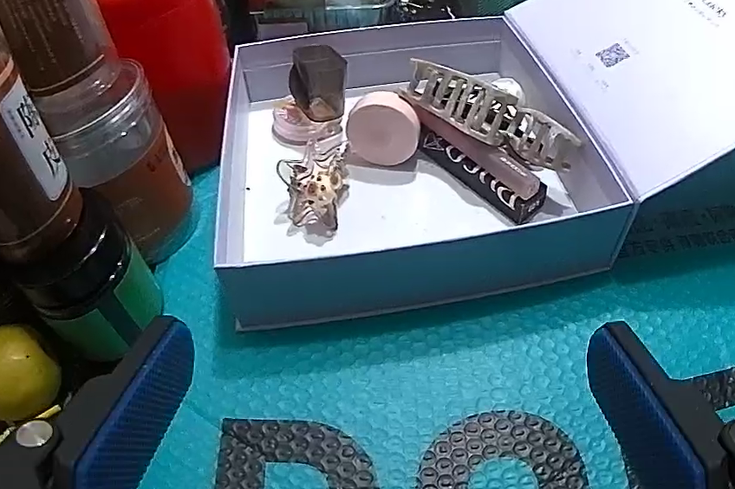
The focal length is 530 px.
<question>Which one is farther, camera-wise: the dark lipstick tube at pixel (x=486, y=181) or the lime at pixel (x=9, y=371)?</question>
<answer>The dark lipstick tube is the more distant one.</answer>
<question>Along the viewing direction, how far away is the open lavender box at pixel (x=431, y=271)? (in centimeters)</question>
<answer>Roughly 26.8 cm from the viewpoint.</answer>
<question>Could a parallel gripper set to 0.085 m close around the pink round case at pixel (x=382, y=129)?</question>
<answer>yes</answer>
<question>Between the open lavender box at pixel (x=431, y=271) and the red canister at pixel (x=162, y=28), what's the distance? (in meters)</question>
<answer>Estimated: 0.220 m.</answer>
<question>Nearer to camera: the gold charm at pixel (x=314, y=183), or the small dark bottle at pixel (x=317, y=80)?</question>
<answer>The gold charm is closer to the camera.</answer>
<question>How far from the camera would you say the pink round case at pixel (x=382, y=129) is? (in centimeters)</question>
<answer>It's roughly 35.4 cm from the lens.</answer>
